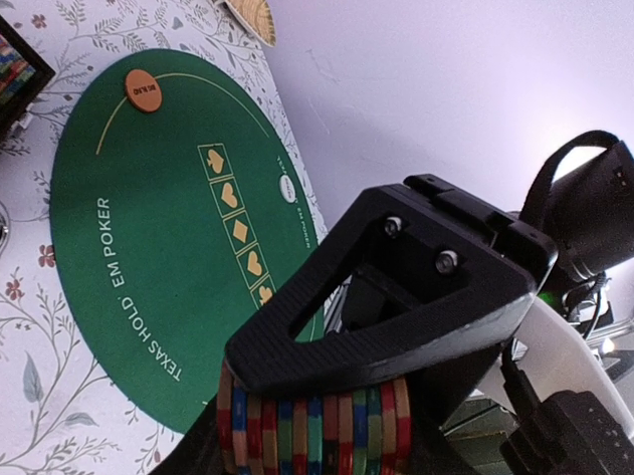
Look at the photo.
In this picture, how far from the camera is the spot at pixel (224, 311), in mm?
~346 mm
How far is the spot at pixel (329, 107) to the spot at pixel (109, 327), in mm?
~601 mm
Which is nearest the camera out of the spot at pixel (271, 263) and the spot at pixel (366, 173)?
the spot at pixel (271, 263)
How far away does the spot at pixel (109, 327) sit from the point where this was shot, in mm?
~214 mm
